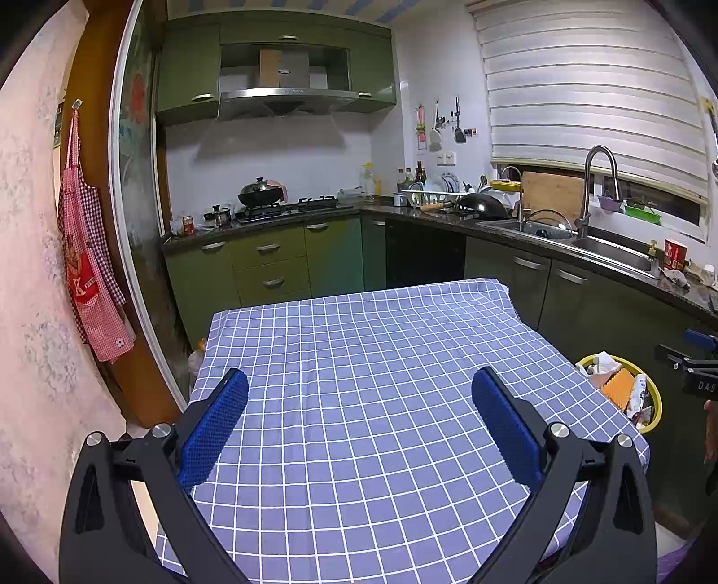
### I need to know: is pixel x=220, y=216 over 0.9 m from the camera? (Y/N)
Y

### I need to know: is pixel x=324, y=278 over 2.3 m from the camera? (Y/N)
N

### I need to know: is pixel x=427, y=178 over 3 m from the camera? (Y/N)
N

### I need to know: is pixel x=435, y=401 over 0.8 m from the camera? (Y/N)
N

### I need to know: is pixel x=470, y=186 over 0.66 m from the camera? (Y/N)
Y

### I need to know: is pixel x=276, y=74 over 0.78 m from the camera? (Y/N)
Y

